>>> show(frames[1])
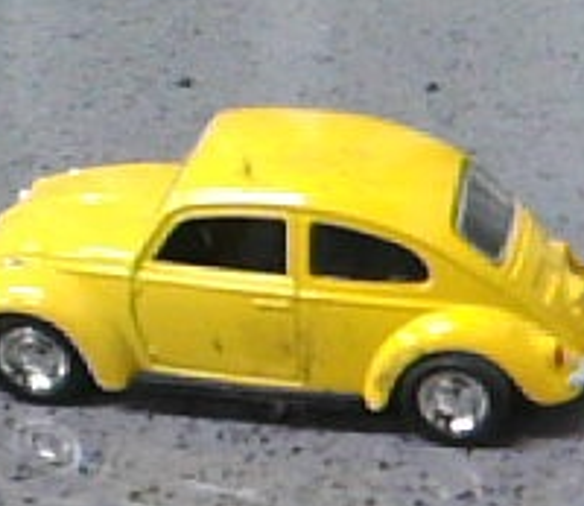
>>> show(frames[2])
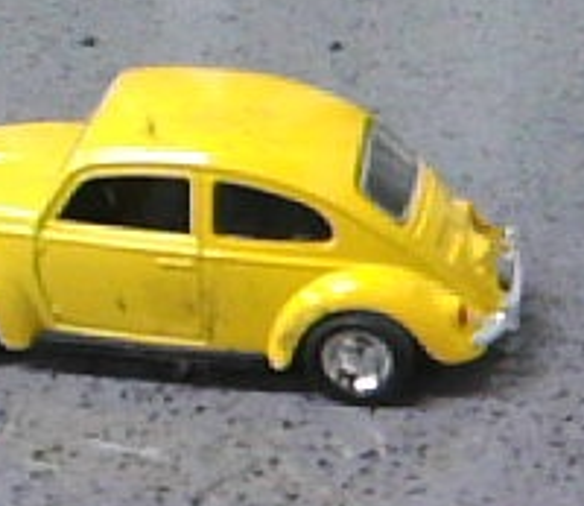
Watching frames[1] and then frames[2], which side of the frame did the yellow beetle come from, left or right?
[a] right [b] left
[a] right
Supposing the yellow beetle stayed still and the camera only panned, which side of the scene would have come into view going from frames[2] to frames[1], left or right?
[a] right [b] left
[b] left
